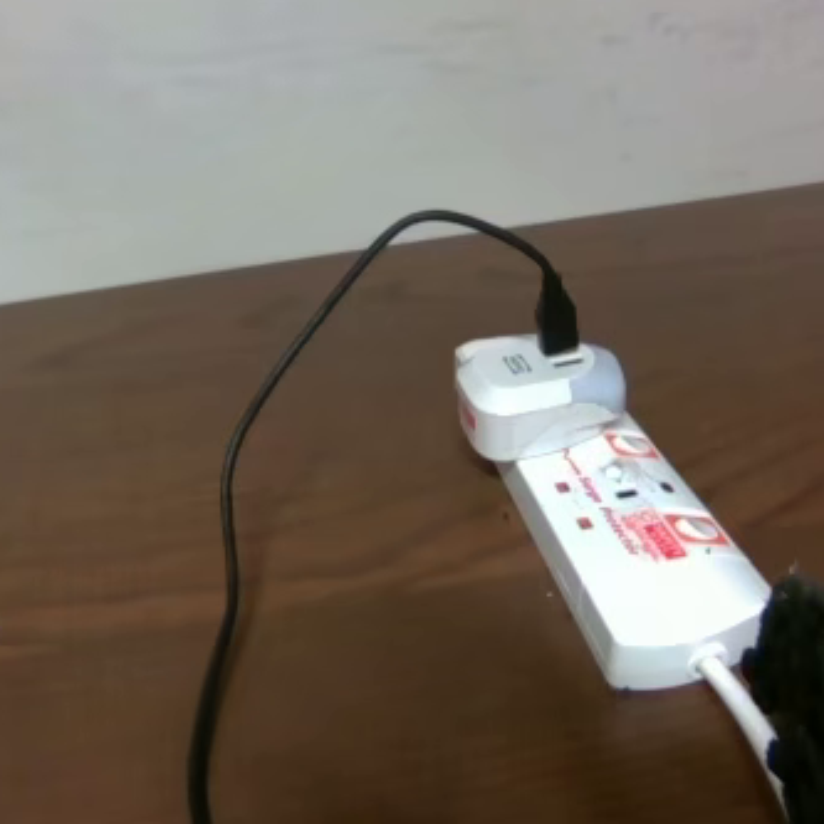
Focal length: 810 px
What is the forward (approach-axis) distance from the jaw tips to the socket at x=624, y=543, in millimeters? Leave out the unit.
174
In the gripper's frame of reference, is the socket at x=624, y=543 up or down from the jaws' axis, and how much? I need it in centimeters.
down 11.0
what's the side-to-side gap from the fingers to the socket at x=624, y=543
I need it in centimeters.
right 10.8
